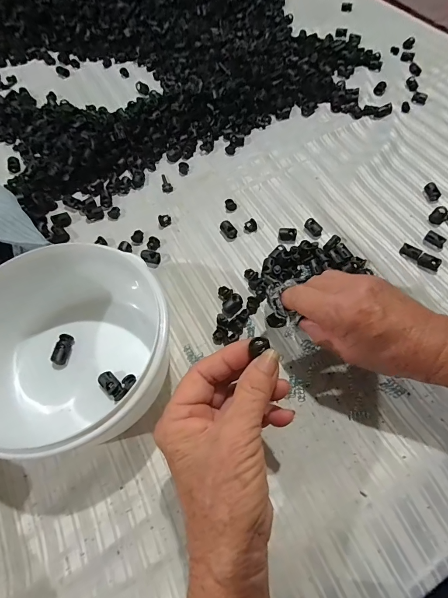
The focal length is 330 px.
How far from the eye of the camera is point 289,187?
1.331ft

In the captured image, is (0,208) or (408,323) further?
(0,208)

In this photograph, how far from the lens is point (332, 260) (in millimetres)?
341

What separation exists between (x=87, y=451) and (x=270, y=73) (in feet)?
1.69

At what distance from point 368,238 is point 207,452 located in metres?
0.28

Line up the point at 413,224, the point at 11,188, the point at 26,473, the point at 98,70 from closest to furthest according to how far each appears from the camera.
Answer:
1. the point at 26,473
2. the point at 413,224
3. the point at 11,188
4. the point at 98,70

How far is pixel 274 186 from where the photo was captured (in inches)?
16.09

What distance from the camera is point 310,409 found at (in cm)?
27.8

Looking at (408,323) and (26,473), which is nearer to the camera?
(408,323)

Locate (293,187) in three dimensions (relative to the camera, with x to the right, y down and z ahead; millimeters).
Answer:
(84, -134, 405)

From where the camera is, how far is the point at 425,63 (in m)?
0.51

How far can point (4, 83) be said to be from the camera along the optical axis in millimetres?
540

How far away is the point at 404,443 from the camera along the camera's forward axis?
0.26 m

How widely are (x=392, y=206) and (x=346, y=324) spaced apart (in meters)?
0.22

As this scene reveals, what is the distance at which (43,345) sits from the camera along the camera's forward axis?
301 mm

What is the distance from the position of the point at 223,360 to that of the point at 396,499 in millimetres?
168

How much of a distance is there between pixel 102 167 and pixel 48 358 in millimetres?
239

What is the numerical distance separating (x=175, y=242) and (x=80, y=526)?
0.879 feet

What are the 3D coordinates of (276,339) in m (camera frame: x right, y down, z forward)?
(0.050, 0.039, 0.311)

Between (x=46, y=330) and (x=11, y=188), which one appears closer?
(x=46, y=330)

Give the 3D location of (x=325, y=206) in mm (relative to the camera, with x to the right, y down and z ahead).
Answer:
(118, -106, 383)

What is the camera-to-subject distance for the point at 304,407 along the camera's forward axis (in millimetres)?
280

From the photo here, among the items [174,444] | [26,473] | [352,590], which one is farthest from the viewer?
[26,473]
